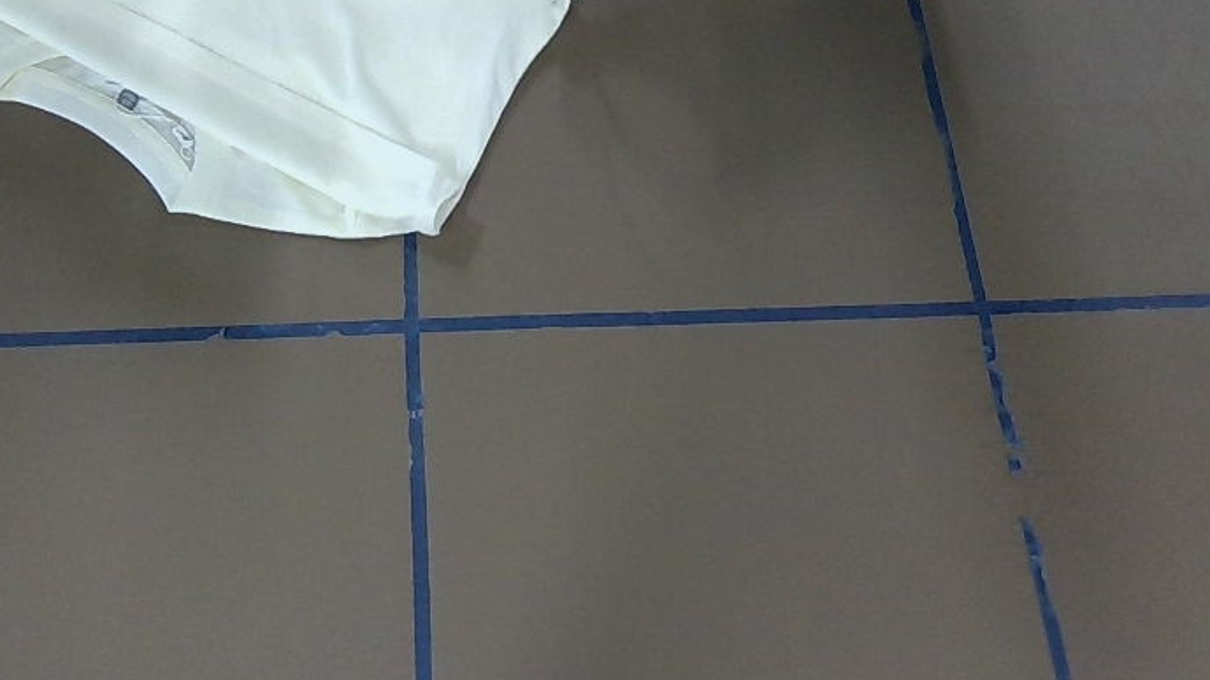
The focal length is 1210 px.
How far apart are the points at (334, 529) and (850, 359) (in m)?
0.368
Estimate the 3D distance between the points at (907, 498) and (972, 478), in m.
0.046
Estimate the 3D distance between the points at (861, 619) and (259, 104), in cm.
54.1
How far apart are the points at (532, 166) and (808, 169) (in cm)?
20.3
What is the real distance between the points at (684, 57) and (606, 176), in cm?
12.0
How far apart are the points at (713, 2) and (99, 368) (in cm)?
53.2
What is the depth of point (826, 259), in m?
0.869
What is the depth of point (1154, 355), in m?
0.848
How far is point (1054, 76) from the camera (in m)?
0.940
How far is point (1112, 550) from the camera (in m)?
0.789
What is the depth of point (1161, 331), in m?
0.852
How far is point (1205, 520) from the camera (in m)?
0.803
